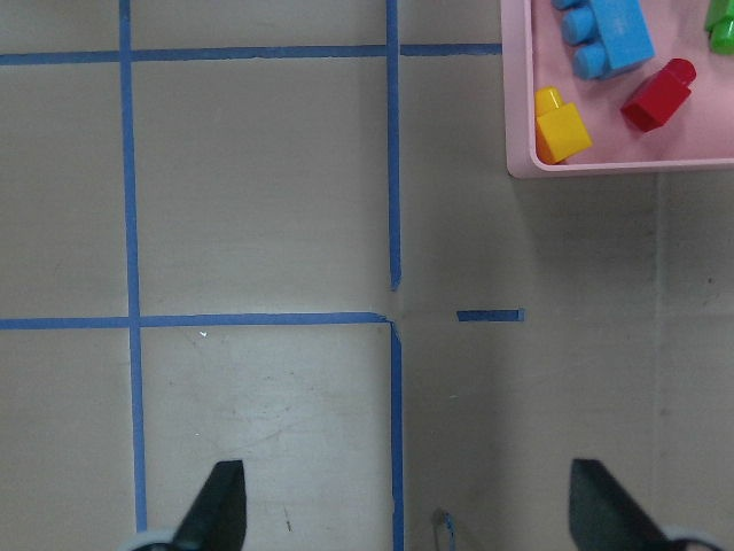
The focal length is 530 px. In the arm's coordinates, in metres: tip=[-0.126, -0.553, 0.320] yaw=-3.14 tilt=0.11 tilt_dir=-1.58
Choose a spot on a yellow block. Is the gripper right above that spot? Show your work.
Yellow block: pixel (561, 125)
Going straight down, the gripper lands at: (386, 339)
Gap right in the image: about 0.138 m
Gap up in the image: about 0.174 m
Image right, in the arm's axes = (cos(yaw), sin(yaw)) = (cos(-3.14), sin(-3.14)) = (-1.000, -0.002)
Image up, in the arm's axes = (-sin(yaw), cos(yaw)) = (0.002, -1.000)
Move = gap right * image right + gap up * image up = 0.138 * (-1.000, -0.002) + 0.174 * (0.002, -1.000) = (-0.138, -0.174) m
Goal = tip + move = (-0.126, -0.553) + (-0.138, -0.174) = (-0.264, -0.727) m
Distance to move = sqrt((-0.138)^2 + (-0.174)^2) = 0.222 m
Lined up (within 0.02 m)? 0.222 >= 0.02, so no
